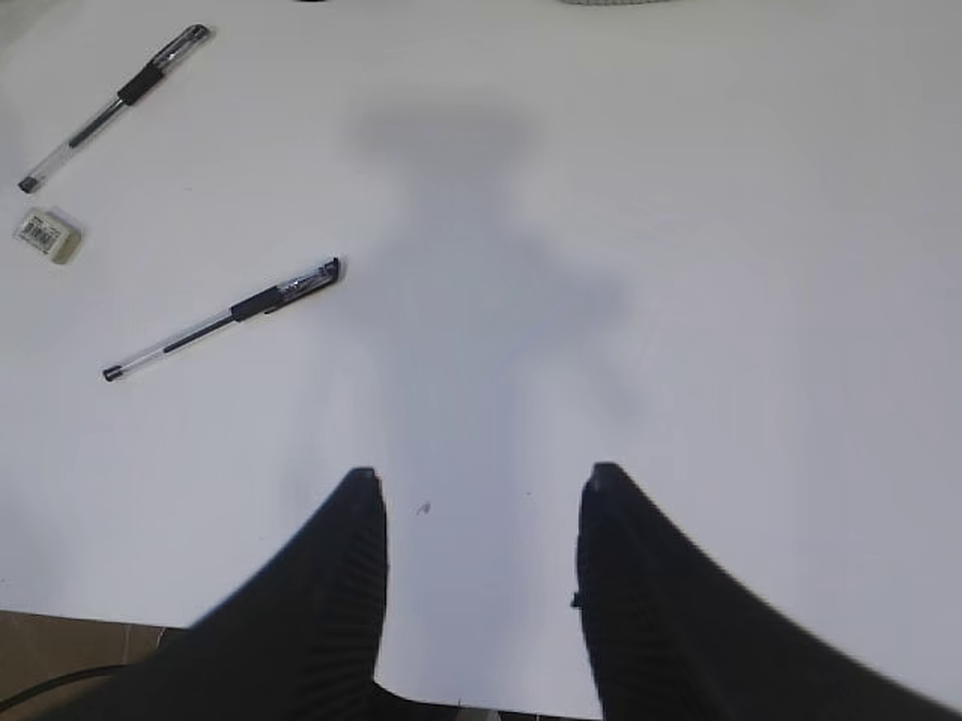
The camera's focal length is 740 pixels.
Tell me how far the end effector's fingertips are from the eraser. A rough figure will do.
Around 17in, I'd say.
